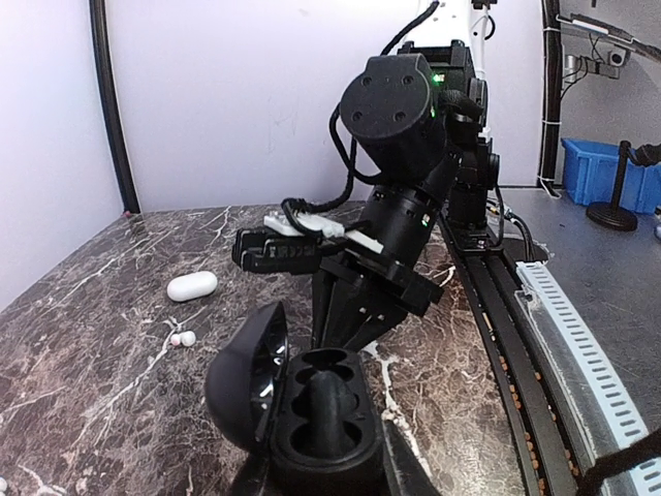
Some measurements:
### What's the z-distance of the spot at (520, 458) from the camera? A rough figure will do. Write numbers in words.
two hundred millimetres

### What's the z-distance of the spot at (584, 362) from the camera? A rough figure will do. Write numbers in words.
two hundred sixty millimetres

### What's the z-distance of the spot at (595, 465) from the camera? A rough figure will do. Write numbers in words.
one hundred seventy-one millimetres

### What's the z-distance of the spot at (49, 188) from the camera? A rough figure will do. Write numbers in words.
five hundred sixty-six millimetres

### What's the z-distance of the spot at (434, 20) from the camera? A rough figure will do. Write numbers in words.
two hundred seventy millimetres

